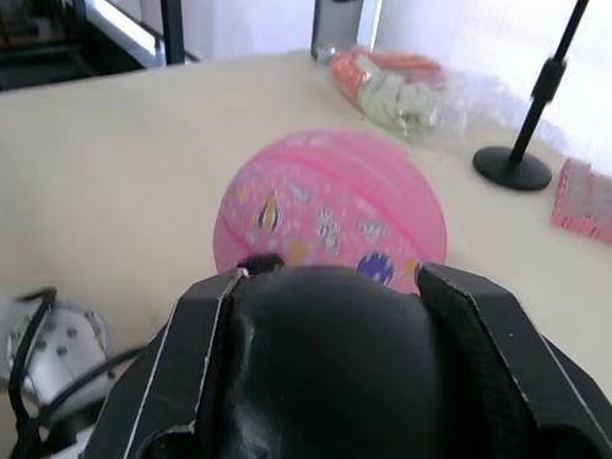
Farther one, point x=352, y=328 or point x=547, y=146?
Point x=547, y=146.
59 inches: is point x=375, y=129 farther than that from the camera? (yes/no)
No.
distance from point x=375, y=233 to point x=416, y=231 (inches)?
1.2 inches.
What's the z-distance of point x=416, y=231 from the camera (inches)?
12.2 inches.
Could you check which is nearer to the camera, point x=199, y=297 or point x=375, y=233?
Point x=199, y=297.
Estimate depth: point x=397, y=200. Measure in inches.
12.1 inches.
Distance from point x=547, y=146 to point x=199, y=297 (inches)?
29.0 inches.
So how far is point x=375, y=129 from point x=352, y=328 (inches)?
25.7 inches.
